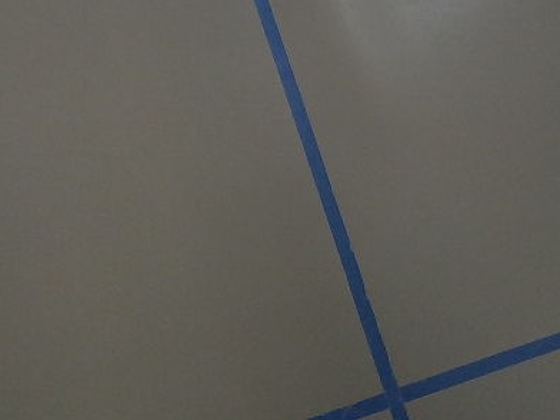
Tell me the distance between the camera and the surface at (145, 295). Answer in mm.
Approximately 437 millimeters.
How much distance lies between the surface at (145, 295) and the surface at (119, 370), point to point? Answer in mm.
Approximately 49 millimeters.
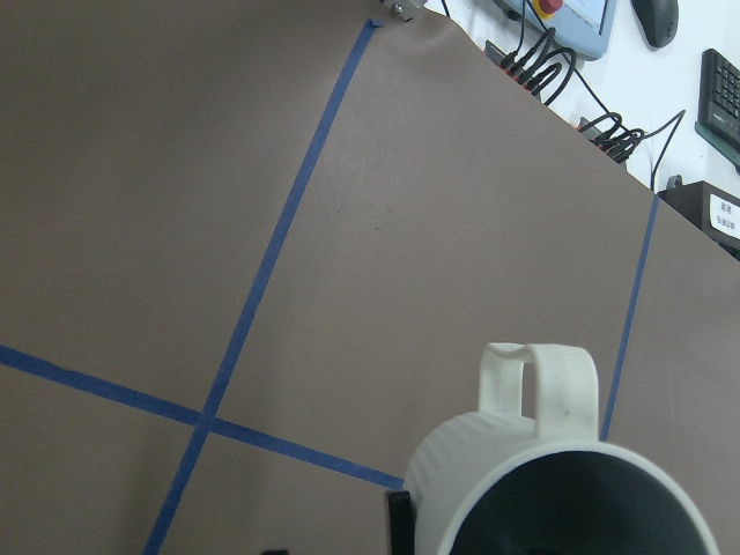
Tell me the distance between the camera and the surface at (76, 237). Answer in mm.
Approximately 338 millimeters.
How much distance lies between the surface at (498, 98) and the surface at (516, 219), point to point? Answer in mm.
Approximately 119 millimeters.
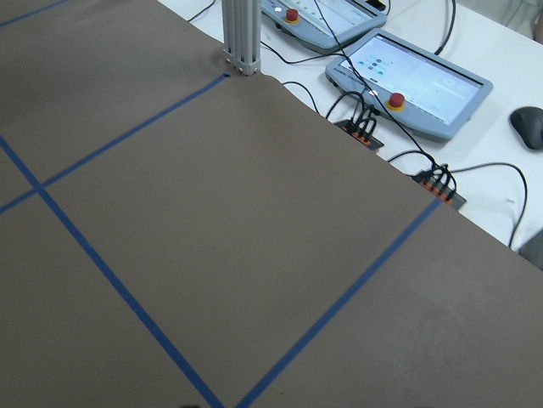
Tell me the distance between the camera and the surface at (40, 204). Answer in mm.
Approximately 525 millimeters.
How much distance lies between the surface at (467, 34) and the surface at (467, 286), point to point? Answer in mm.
Approximately 749 millimeters.
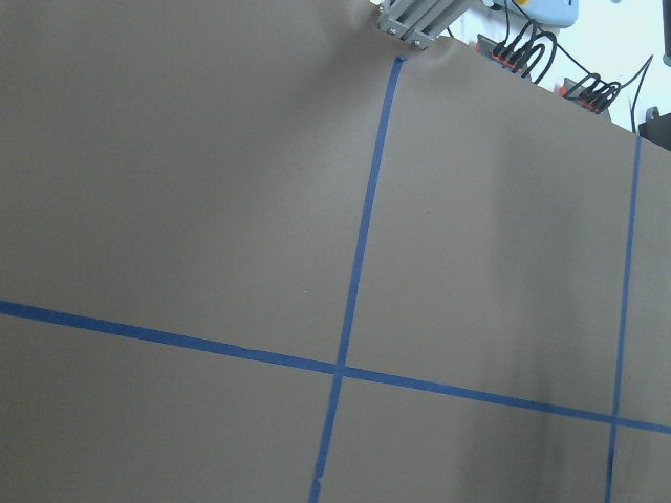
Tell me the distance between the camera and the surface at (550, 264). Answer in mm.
Approximately 609 millimeters.
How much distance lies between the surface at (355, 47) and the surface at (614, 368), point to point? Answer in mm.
Approximately 516 millimeters.
